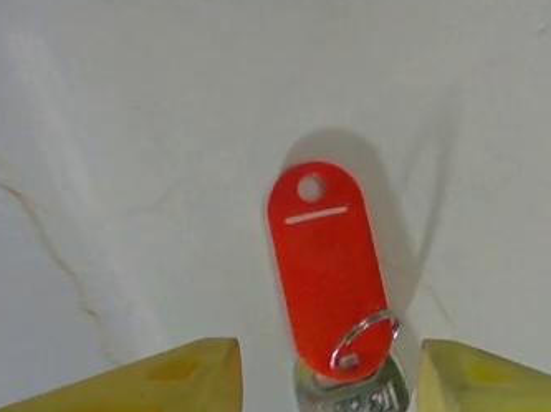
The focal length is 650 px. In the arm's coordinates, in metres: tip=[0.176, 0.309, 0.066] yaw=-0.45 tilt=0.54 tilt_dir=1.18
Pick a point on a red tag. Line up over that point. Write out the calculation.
Red tag: pixel (326, 260)
Where the gripper would land: (338, 304)
Offset right in the image ≈ -0.003 m
Offset up in the image ≈ 0.010 m
Image right, in the arm's axes = (cos(yaw), sin(yaw)) = (cos(-0.45), sin(-0.45)) = (0.900, -0.435)
Image up, in the arm's axes = (-sin(yaw), cos(yaw)) = (0.435, 0.900)
Move = offset right × image right + offset up × image up = -0.003 × (0.900, -0.435) + 0.010 × (0.435, 0.900) = (0.002, 0.010) m
Target = tip + move = (0.176, 0.309) + (0.002, 0.010) = (0.178, 0.319) m
Distance to move = √(0.002² + 0.010²) = 0.010 m
Lined up before the move (within 0.02 m)? 0.010 < 0.02, so yes
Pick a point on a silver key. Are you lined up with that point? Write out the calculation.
Silver key: pixel (359, 411)
Where the gripper would land: (338, 304)
Offset right in the image ≈ 0.005 m
Offset up in the image ≈ -0.023 m
Image right, in the arm's axes = (cos(yaw), sin(yaw)) = (cos(-0.45), sin(-0.45)) = (0.900, -0.435)
Image up, in the arm's axes = (-sin(yaw), cos(yaw)) = (0.435, 0.900)
Move = offset right × image right + offset up × image up = 0.005 × (0.900, -0.435) + (-0.023) × (0.435, 0.900) = (-0.006, -0.023) m
Target = tip + move = (0.176, 0.309) + (-0.006, -0.023) = (0.170, 0.286) m
Distance to move = √((-0.006)² + (-0.023)²) = 0.024 m
Lined up (within 0.02 m)? 0.024 ≥ 0.02, so no
